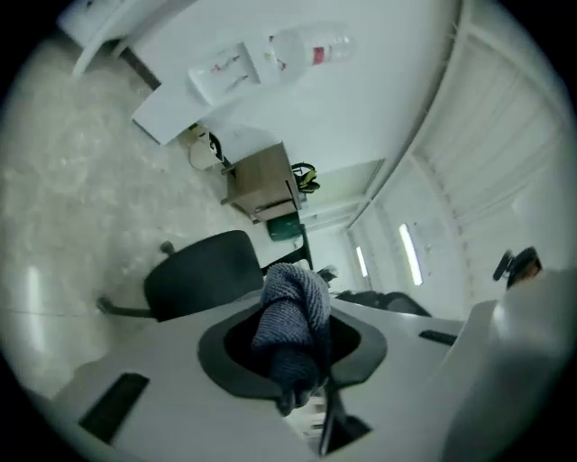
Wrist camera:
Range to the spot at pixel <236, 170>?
The spot at pixel <236, 170> has a depth from the camera of 1.354 metres.

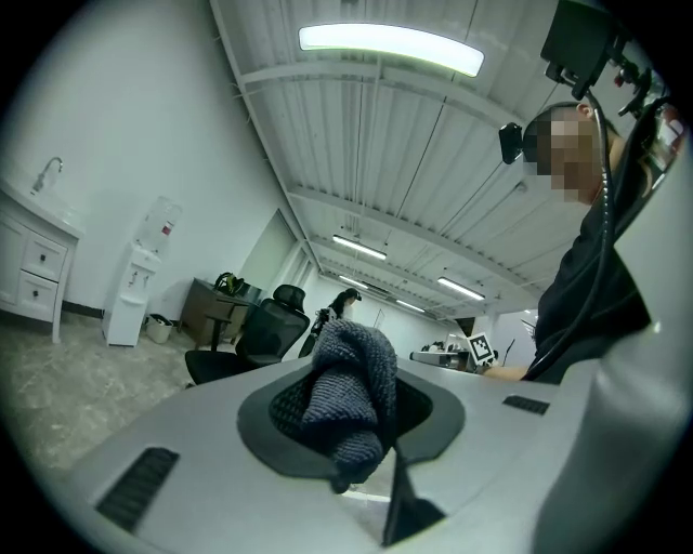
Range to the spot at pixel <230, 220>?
The spot at pixel <230, 220> has a depth from the camera of 1.998 metres.

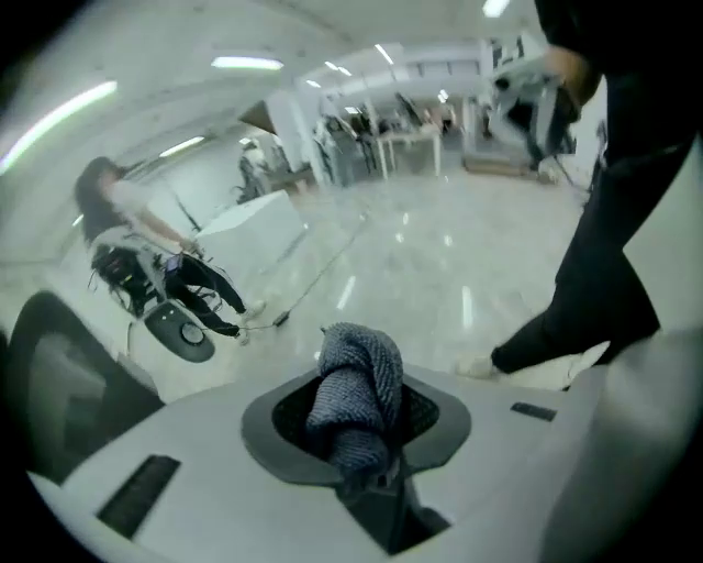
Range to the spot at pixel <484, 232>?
The spot at pixel <484, 232> has a depth from the camera of 1.244 metres.

